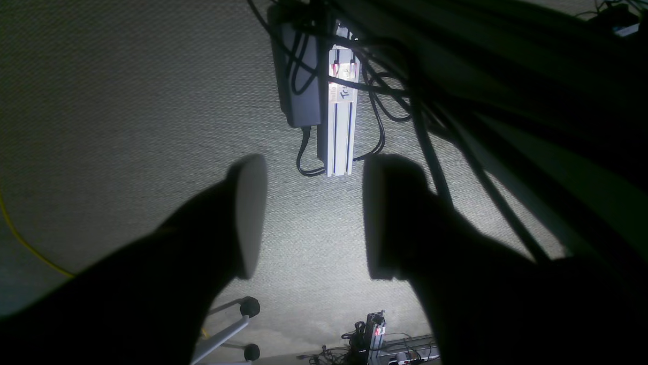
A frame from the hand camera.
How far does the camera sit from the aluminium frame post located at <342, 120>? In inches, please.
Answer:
23.3 inches.
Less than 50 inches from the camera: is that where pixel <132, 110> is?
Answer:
Yep.
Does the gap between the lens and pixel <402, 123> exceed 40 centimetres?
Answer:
Yep.
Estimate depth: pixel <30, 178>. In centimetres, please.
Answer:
63.6 centimetres.
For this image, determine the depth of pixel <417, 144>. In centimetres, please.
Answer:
71.9 centimetres.
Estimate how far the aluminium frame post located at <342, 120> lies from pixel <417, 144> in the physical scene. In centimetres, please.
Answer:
23.3 centimetres.
